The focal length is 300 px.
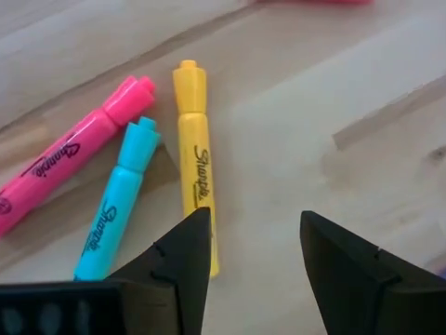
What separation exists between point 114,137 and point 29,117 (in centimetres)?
4.3

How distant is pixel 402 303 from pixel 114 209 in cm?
13.7

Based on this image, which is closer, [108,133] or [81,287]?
[81,287]

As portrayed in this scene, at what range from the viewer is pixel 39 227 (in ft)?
0.54

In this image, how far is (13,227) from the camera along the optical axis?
0.532 feet

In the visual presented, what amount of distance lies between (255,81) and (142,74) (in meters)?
0.06

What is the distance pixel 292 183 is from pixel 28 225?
0.15 m

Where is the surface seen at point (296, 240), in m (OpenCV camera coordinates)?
(0.046, 0.046, 0.187)

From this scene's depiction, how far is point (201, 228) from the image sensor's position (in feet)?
0.29

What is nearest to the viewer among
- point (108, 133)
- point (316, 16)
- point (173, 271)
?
point (173, 271)

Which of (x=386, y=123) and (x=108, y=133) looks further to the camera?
(x=386, y=123)

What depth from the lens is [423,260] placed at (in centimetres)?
20.1

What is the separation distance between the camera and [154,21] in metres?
0.17

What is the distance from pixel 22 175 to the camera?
0.492ft

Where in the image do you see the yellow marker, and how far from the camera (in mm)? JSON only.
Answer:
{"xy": [195, 159], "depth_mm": 161}

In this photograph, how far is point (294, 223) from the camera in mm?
186

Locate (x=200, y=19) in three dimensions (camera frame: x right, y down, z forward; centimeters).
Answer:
(-1.3, -8.3, 17.0)

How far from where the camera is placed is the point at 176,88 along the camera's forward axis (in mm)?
162
